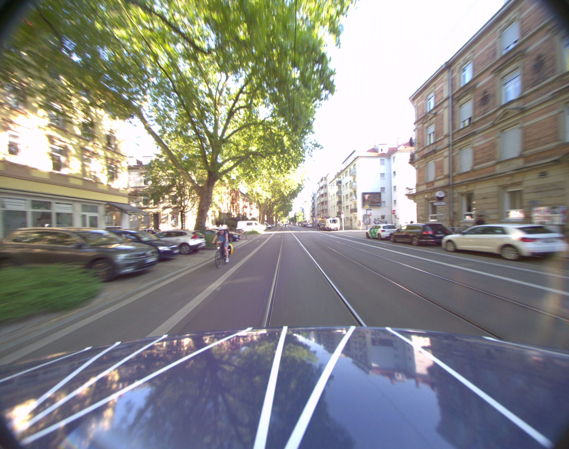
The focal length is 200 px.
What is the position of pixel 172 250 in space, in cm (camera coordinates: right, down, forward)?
(-548, 117, 970)

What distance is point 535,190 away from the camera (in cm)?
1179

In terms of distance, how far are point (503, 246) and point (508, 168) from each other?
30.1 ft

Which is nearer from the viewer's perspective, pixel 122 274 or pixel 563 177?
pixel 122 274

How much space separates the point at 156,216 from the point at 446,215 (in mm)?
42791

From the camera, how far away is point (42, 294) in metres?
3.93

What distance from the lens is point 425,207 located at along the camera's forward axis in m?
20.9

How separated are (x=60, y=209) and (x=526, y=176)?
3221 centimetres

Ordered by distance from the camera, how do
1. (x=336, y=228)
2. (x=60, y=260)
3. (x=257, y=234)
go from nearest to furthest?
(x=60, y=260) < (x=257, y=234) < (x=336, y=228)

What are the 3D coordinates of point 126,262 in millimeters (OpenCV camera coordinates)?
(-4921, 1095, 6199)

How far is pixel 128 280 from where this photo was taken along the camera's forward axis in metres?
6.80

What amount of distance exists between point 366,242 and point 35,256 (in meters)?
18.4

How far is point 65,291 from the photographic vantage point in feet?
14.2

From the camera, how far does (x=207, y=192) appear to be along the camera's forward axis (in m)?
15.3

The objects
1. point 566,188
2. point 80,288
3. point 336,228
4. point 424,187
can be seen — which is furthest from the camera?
point 336,228

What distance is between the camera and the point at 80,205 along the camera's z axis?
16789 mm

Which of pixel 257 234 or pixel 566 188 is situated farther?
pixel 257 234

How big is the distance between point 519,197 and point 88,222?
33.6m

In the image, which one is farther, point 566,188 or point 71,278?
point 566,188

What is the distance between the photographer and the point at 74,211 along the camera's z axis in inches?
642

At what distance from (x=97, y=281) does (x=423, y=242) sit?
15.7 metres

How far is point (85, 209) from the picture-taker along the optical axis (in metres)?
17.3

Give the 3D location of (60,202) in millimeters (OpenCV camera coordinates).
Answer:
(-17287, -1861, 15338)
